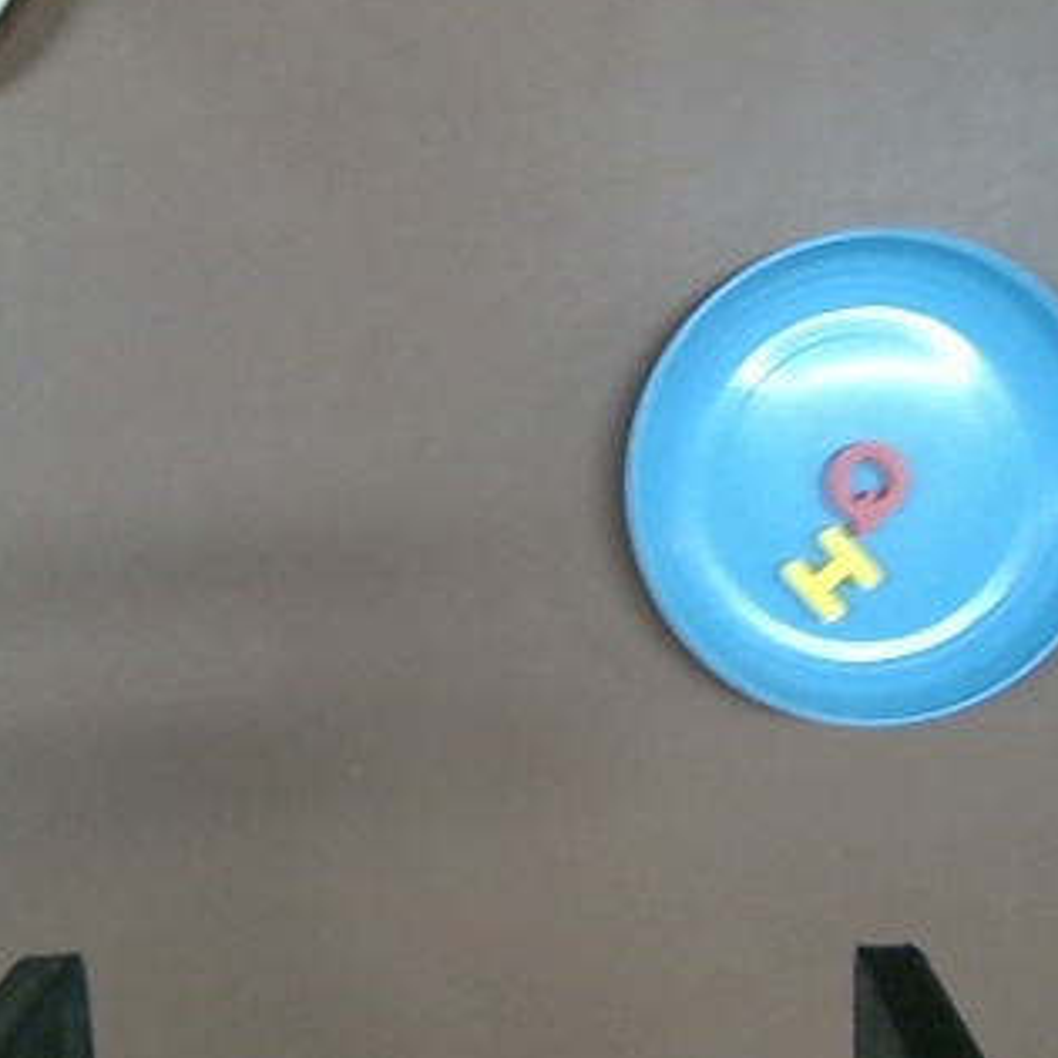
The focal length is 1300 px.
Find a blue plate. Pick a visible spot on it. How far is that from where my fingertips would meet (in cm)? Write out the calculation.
Where the fingertips would meet: at (475, 969), depth ≈ 16.4 cm
Blue plate: at (878, 441), depth ≈ 52.8 cm
Forward = object depth - fingertip depth = 52.8 - 16.4 = 36.4 cm
Right of the fingertips ≈ 13.9 cm
Down from the fingertips ≈ -8.2 cm
Straight-line distance = √(forward² + right² + down²) = √(36.4² + 13.9² + (-8.2)²) = 39.8 cm
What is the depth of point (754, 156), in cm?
52.7
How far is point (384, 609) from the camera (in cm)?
54.6
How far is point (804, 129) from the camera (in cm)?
52.6
